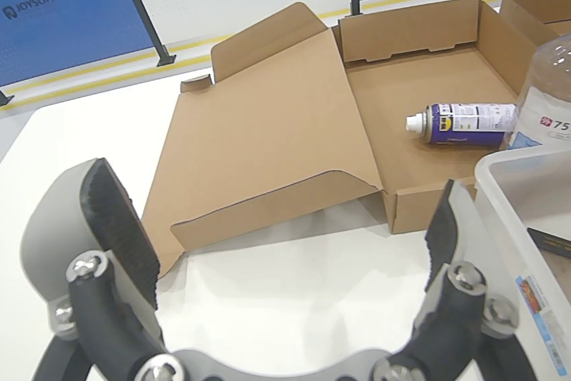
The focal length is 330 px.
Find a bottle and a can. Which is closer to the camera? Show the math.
Bottle: pixel (570, 91), depth ≈ 22.2 cm
Can: pixel (461, 122), depth ≈ 33.8 cm
Compare the depths: 22.2 < 33.8
Closer to the camera: bottle
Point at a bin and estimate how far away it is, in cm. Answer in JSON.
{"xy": [516, 325], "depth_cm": 7.8}
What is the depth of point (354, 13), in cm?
235.9
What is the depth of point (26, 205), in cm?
44.5
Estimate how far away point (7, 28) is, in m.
2.26
